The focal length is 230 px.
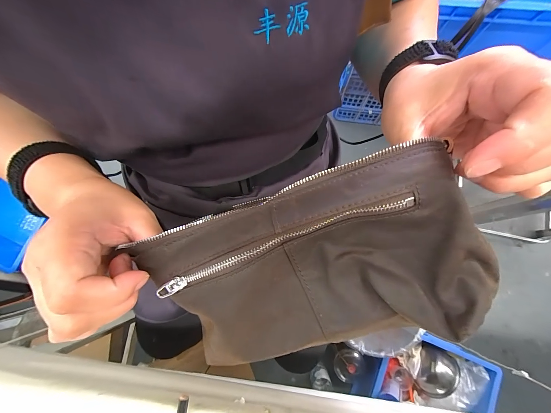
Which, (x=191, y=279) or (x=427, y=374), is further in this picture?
(x=427, y=374)

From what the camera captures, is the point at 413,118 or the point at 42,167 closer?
the point at 413,118

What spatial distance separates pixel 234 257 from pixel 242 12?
147 millimetres

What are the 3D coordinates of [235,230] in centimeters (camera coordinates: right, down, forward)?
(-2.4, 1.5, 14.4)

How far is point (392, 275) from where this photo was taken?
14.4 centimetres

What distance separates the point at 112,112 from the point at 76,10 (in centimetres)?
5.5

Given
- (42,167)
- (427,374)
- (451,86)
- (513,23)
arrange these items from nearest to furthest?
(451,86), (42,167), (513,23), (427,374)

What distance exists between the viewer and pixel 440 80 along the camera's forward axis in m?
0.139

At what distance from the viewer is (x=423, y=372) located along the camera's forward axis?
0.782m

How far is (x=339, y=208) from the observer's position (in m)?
0.131

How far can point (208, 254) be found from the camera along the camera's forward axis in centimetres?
14.4

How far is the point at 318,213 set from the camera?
0.132 metres

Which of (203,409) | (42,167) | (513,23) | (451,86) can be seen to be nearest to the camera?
(451,86)

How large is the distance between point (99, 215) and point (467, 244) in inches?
8.63

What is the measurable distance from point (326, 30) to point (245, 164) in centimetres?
14.7

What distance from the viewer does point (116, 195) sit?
180 millimetres

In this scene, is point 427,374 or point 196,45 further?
point 427,374

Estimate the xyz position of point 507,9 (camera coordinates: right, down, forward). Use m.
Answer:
(0.497, -0.421, 0.502)

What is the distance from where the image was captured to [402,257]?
143 mm

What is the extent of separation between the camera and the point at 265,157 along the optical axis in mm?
275

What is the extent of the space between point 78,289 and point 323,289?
13.5 centimetres

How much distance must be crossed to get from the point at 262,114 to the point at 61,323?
7.26 inches

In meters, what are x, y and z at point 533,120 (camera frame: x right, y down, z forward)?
(0.105, -0.035, 0.095)
